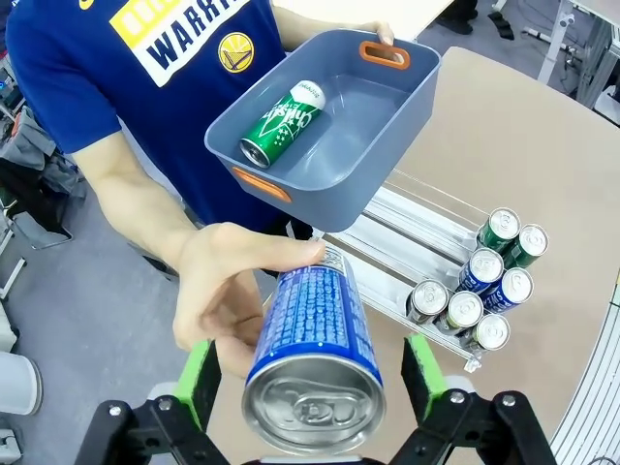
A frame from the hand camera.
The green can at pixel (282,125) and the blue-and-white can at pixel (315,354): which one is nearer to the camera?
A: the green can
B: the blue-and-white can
B
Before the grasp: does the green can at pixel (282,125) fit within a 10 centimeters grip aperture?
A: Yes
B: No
A
